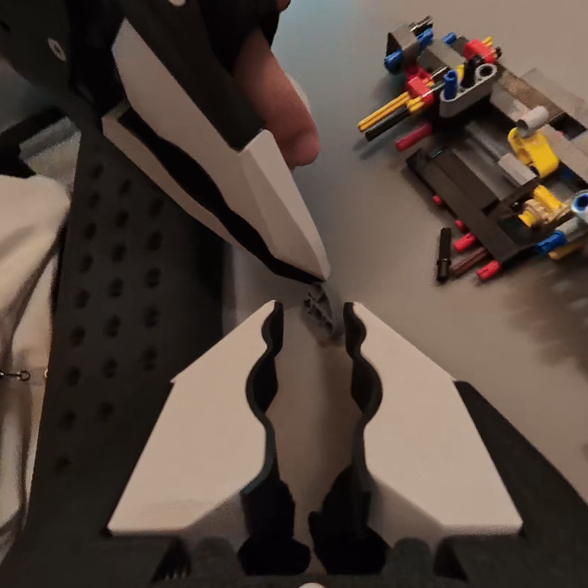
measured depth of the point at x=536, y=52 = 7.2 inches
the point at x=281, y=83 camera range = 5.2 inches
the point at x=354, y=550 depth estimate = 5.1 inches
depth reading for the point at x=454, y=399 = 3.3 inches
estimated depth of the point at x=409, y=229 = 6.9 inches
depth reading for the point at x=533, y=169 = 6.1 inches
the point at x=151, y=353 z distance from camera = 7.2 inches
